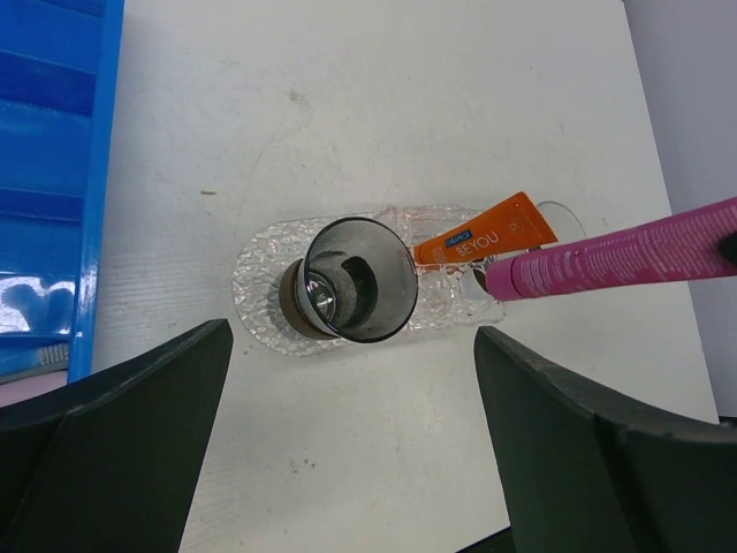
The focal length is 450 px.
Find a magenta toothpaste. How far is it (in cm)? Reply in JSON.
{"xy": [671, 248], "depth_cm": 20.9}
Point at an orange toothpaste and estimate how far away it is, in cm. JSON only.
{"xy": [510, 227], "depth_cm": 33.4}
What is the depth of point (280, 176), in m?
0.397
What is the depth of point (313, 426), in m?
0.375
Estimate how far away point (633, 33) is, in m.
0.772
